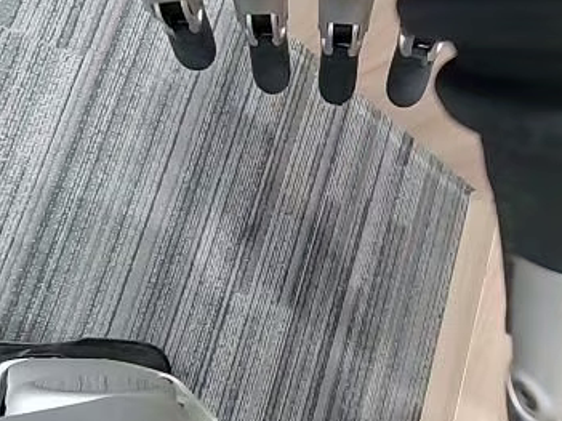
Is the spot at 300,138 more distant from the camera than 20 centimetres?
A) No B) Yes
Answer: B
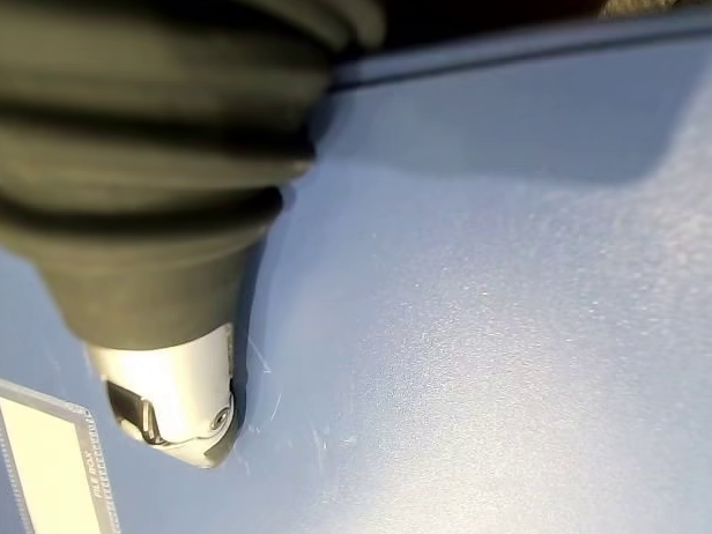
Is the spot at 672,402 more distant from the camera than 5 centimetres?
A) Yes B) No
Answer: A
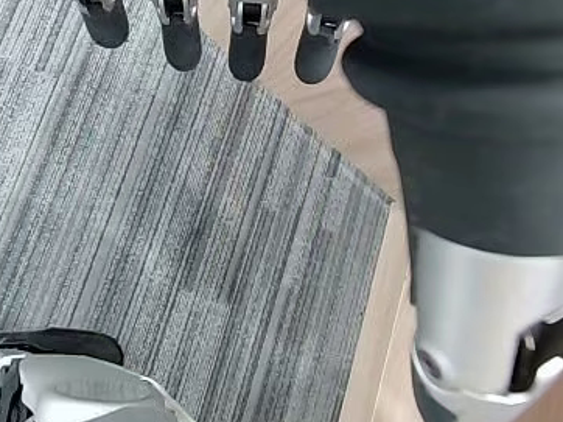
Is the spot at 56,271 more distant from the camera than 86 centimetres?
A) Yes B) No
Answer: B
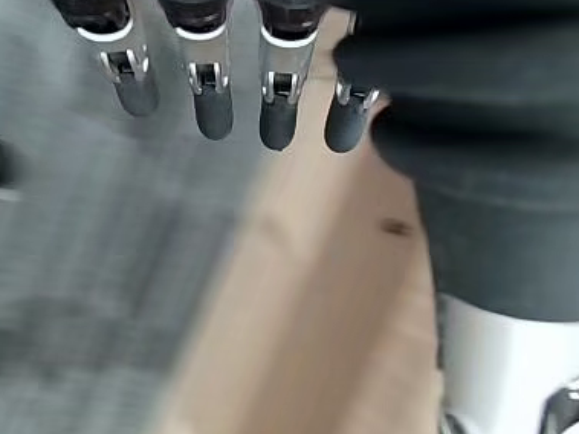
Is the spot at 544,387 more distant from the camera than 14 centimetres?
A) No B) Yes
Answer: A
